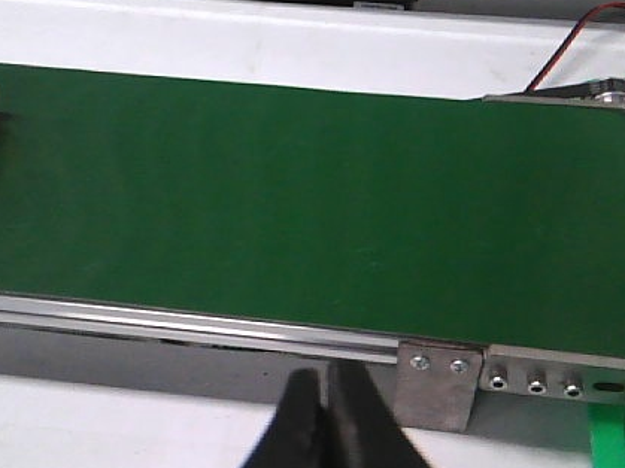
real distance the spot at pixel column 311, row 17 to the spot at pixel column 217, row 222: 0.266 metres
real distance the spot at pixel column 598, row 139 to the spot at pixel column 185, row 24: 0.312 metres
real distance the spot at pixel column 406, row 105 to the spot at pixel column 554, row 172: 0.081 metres
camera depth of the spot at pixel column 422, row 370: 0.299 metres
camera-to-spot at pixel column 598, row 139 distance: 0.356 metres
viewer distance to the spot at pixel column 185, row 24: 0.537 metres
